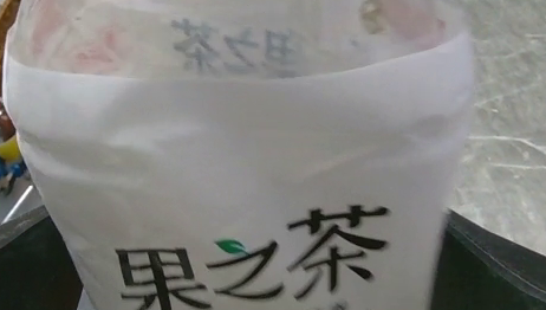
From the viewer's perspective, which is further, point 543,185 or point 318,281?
point 543,185

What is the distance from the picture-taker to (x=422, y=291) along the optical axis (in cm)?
10.1

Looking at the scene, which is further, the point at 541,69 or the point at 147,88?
the point at 541,69

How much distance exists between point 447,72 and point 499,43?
20.68 inches

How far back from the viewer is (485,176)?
0.467 metres

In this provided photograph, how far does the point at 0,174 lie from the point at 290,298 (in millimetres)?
802

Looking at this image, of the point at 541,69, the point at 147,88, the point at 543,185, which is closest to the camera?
the point at 147,88

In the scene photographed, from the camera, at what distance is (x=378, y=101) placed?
0.075 metres

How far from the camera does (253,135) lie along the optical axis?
77mm

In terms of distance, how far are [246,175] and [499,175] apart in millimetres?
435

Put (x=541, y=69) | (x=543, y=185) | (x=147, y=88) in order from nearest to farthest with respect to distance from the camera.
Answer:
(x=147, y=88)
(x=543, y=185)
(x=541, y=69)

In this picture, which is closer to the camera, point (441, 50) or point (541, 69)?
point (441, 50)

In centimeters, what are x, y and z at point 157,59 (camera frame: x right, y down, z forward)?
(-1.7, -1.4, 7.5)

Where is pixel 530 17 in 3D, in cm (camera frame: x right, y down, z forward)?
(27.6, -14.8, 54.6)

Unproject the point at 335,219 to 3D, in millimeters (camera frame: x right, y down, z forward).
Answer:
(10, 11, 85)

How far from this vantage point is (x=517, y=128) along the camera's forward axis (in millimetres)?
481

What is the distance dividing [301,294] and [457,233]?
3.8 cm

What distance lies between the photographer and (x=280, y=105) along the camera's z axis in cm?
7.5

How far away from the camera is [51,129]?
7.9 centimetres

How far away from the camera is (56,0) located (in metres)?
0.079

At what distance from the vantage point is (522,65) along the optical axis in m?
0.517
